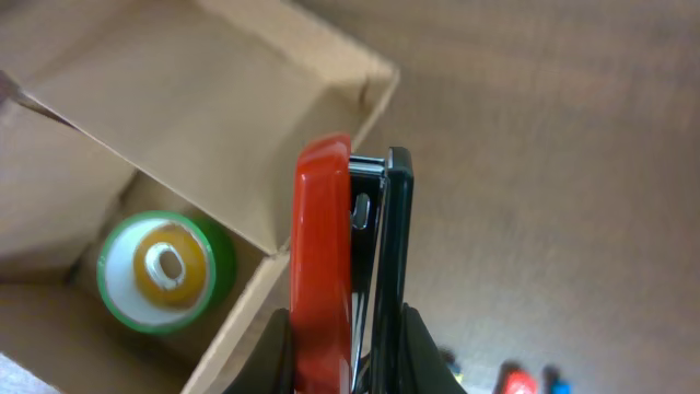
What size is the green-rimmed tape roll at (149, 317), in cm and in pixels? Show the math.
True span ≈ 8.8 cm
Edges: (166, 211), (166, 333)
Apparent span = 333 - 211 = 122 px
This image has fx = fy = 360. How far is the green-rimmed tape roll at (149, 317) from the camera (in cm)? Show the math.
Distance from the camera = focal length * true span / apparent span = 360 * 8.8 / 122 = 26.0 cm
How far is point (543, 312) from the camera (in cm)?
30.5
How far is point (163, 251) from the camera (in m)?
0.30
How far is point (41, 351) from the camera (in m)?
0.23
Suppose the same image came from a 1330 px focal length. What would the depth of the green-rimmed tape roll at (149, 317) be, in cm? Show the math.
Distance from the camera = focal length * true span / apparent span = 1330 * 8.8 / 122 = 95.9 cm
